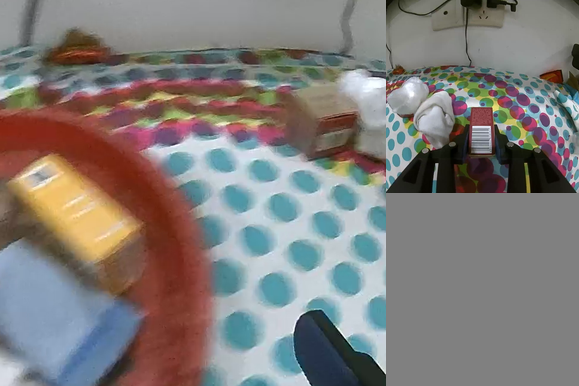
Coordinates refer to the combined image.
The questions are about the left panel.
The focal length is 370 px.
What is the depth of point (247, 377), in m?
0.186
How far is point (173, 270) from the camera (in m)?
0.227
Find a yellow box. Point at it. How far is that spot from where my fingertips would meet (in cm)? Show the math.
Where the fingertips would meet: at (139, 303), depth ≈ 13.1 cm
Yellow box: at (76, 220), depth ≈ 19.9 cm
Forward = object depth − fingertip depth = 19.9 − 13.1 = 6.8 cm
Right of the fingertips ≈ -3.4 cm
Down from the fingertips ≈ -2.7 cm
Distance = √(forward² + right² + down²) = √(6.8² + (-3.4)² + (-2.7)²) = 8.1 cm
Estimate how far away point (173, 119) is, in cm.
31.8
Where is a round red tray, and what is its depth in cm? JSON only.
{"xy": [190, 220], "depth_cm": 20.9}
